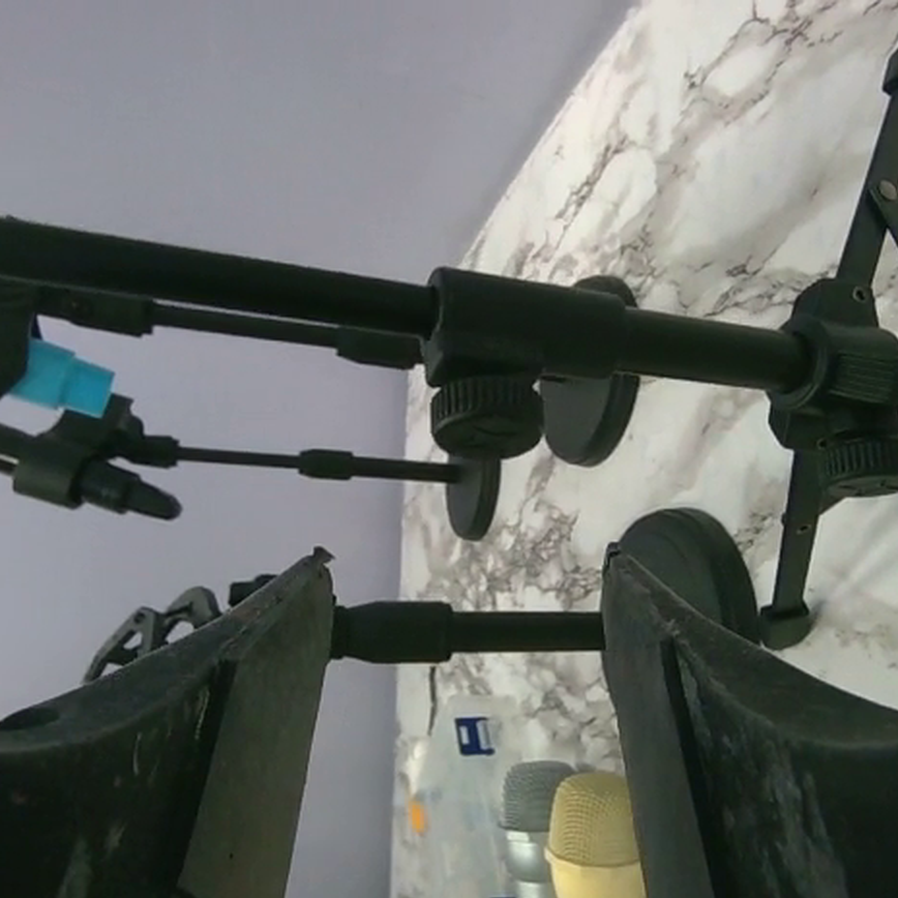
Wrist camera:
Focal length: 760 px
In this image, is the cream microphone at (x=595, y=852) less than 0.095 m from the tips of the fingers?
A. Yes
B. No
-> B
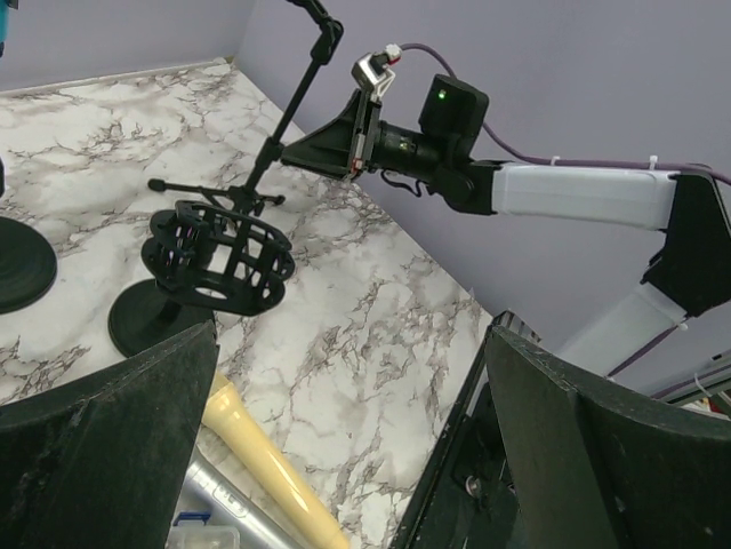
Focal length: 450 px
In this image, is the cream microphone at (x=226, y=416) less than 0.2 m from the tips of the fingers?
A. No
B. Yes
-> A
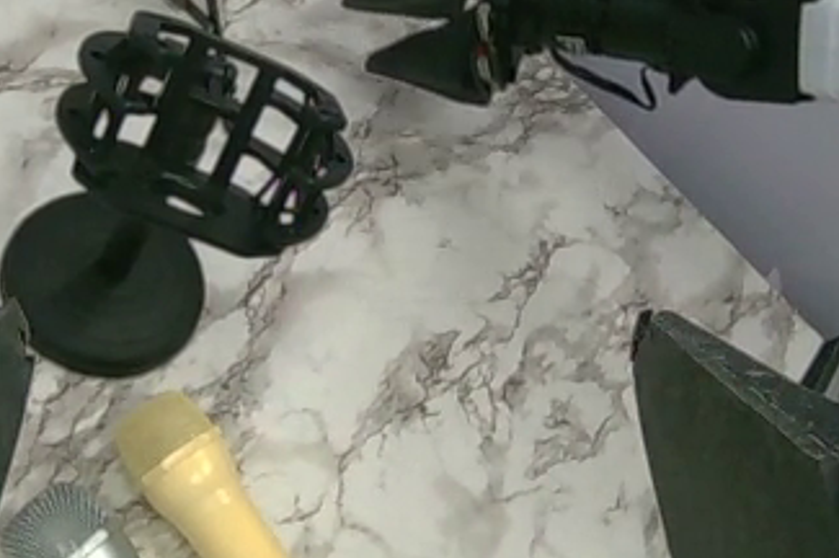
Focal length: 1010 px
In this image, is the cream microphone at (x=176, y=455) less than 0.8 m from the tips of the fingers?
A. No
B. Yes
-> B
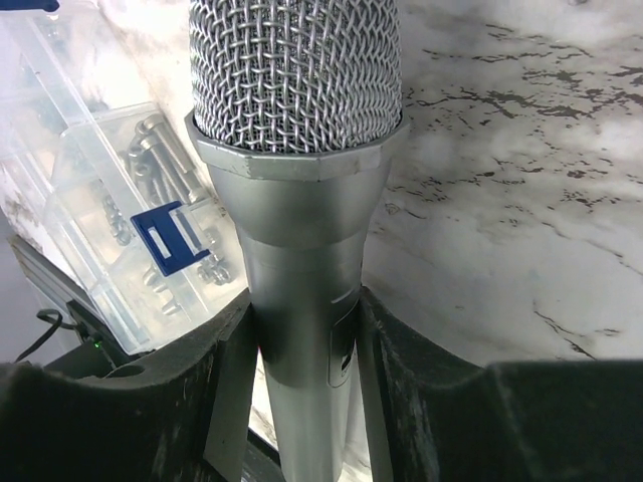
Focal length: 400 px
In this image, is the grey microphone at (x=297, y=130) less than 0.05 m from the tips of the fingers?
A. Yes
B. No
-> B
